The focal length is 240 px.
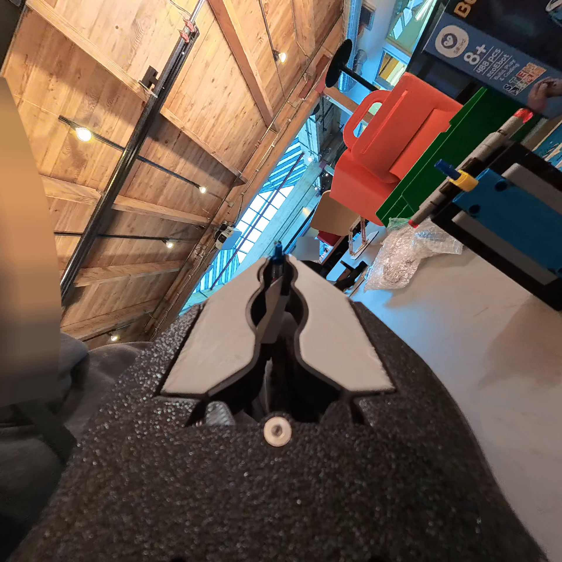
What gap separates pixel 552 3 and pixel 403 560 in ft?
1.627

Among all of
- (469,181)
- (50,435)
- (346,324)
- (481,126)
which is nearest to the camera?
(346,324)

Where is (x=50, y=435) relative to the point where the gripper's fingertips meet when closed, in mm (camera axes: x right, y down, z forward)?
(-214, 159, 67)

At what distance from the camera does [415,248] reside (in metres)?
0.399

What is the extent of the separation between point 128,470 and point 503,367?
0.225 m

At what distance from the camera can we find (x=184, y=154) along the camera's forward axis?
369.6cm

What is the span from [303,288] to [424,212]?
125 millimetres

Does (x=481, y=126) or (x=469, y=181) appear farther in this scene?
(x=481, y=126)

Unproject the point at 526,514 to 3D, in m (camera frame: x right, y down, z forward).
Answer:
(0.115, 0.109, 0.111)

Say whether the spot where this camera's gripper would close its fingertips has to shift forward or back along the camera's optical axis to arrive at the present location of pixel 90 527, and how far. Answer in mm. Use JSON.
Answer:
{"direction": "back", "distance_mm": 113}

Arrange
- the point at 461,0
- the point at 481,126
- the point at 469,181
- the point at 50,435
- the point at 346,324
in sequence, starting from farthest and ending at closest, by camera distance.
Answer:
1. the point at 481,126
2. the point at 461,0
3. the point at 50,435
4. the point at 469,181
5. the point at 346,324

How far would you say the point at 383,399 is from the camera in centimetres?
6.2

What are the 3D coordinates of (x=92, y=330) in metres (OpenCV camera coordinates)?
(-3.260, 0.854, 4.081)

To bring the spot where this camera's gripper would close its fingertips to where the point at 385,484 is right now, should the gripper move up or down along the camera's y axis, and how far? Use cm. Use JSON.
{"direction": "down", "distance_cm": 5.3}

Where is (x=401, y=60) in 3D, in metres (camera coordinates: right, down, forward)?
(2.392, -4.374, 4.682)

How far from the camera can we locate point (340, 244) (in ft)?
10.382

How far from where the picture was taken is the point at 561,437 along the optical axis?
0.387 ft

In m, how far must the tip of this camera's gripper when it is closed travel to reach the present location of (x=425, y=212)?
0.111

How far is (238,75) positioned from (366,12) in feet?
9.782

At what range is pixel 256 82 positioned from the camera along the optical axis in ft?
11.728

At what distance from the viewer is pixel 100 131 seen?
250.6 cm

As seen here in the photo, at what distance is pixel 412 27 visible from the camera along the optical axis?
14.016 feet

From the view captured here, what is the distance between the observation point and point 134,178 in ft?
10.544

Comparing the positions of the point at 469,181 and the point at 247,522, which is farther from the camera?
the point at 469,181

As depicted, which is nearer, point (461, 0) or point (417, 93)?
point (461, 0)

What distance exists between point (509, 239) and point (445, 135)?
0.612 metres

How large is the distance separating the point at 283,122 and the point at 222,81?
6.094 ft
